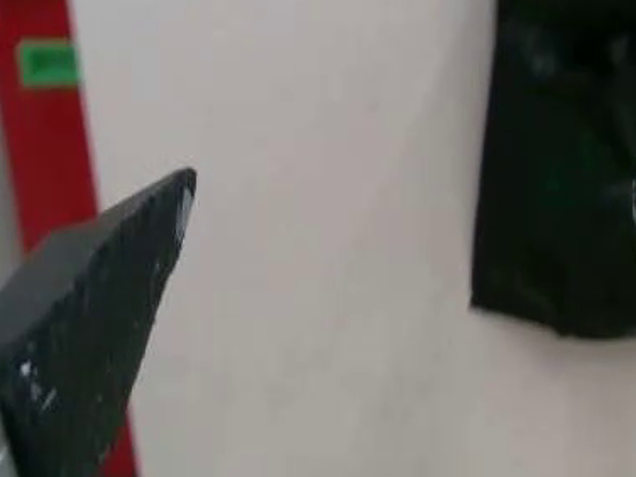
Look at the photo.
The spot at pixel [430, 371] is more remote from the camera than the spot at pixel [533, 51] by 159 mm.
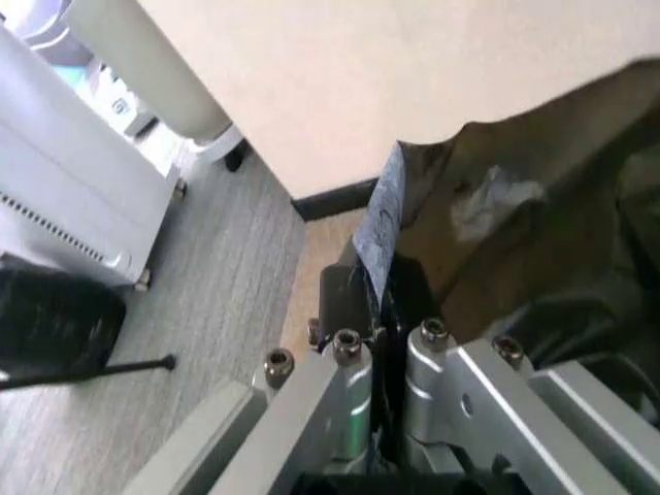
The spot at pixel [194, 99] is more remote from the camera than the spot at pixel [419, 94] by 416 mm.
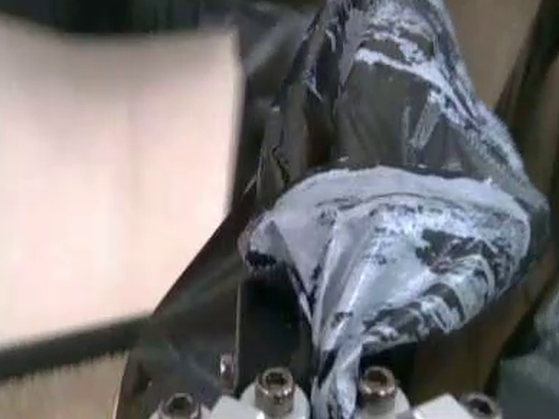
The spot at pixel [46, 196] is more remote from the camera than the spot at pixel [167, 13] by 90 mm.
